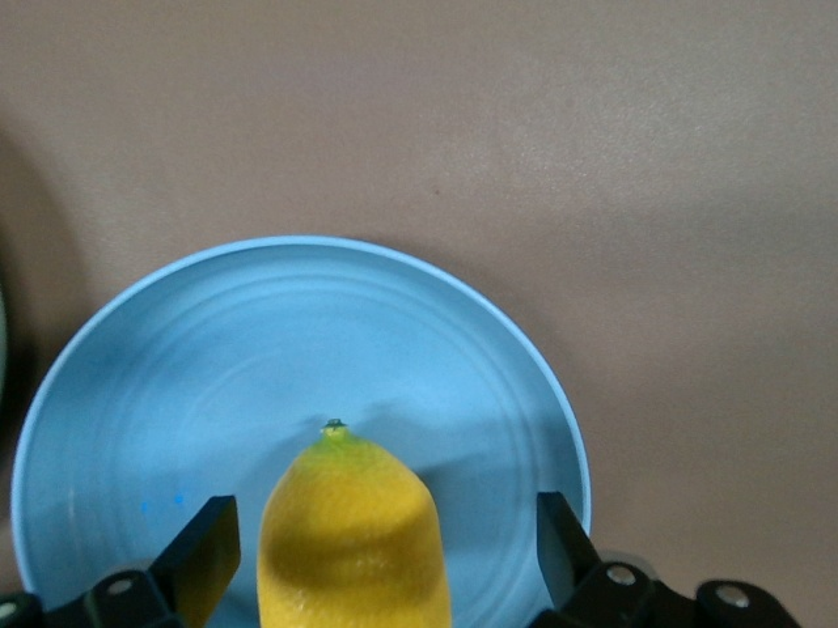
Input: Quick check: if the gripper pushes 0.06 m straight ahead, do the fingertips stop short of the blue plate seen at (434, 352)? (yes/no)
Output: No
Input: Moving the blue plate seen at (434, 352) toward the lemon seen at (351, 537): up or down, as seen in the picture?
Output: Down
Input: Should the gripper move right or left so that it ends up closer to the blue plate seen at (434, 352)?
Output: Right
